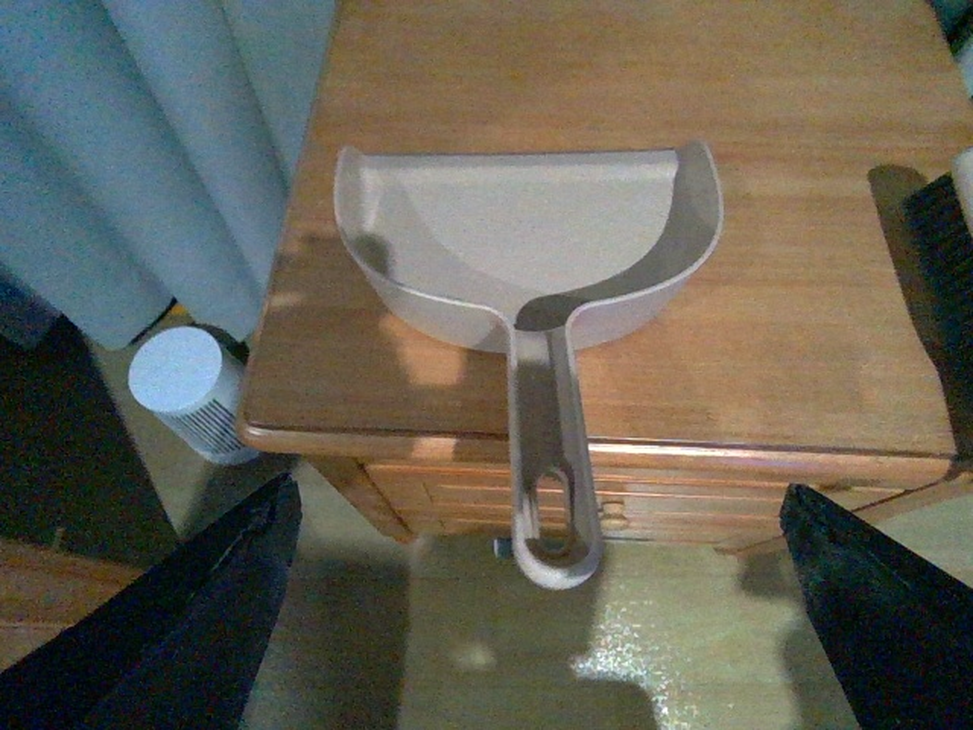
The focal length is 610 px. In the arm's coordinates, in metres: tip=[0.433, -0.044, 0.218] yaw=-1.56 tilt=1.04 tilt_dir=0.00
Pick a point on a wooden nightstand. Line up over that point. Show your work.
Wooden nightstand: at (821, 350)
Going straight down, the gripper lands at: (472, 686)
Offset right in the image ≈ 0.188 m
Offset up in the image ≈ 0.151 m
Image right, in the arm's axes = (cos(yaw), sin(yaw)) = (cos(-1.56), sin(-1.56)) = (0.011, -1.000)
Image up, in the arm's axes = (-sin(yaw), cos(yaw)) = (1.000, 0.011)
Move = offset right · image right + offset up · image up = 0.188 · (0.011, -1.000) + 0.151 · (1.000, 0.011) = (0.153, -0.186) m
New position = tip + move = (0.433, -0.044) + (0.153, -0.186) = (0.586, -0.230) m
Distance to move = √(0.153² + (-0.186)²) = 0.241 m
Lined up before moving (within 0.02 m)? 0.241 ≥ 0.02, so no
